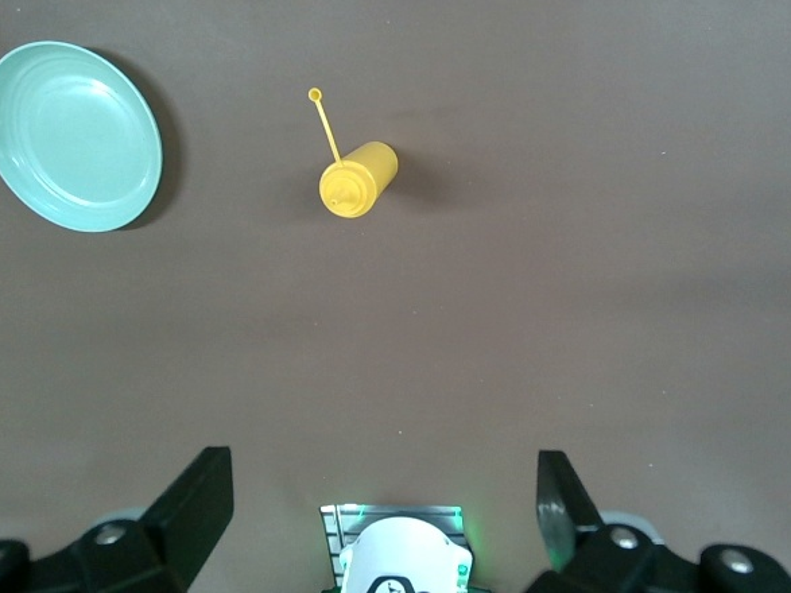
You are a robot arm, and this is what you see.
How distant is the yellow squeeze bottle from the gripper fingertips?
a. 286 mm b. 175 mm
a. 286 mm

